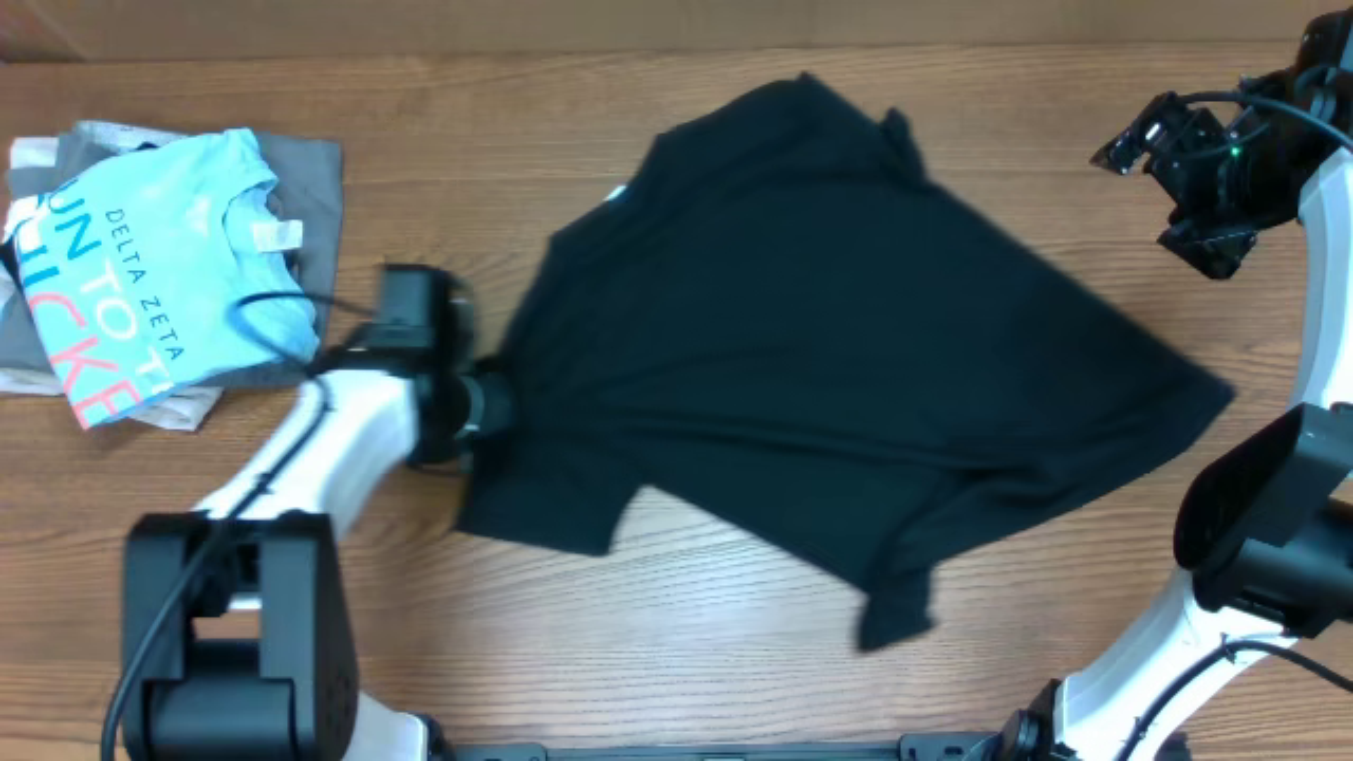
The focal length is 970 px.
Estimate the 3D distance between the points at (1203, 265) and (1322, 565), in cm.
33.5
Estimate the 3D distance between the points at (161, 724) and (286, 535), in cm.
10.2
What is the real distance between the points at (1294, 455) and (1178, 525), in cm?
11.1
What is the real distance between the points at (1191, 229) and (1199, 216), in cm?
1.3
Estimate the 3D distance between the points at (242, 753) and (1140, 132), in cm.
71.6
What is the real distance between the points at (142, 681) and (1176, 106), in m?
0.771
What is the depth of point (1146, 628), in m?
0.603
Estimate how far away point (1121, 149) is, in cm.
73.2
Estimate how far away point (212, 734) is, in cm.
44.2
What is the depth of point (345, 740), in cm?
48.0
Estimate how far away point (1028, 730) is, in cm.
70.2
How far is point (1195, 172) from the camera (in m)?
0.709
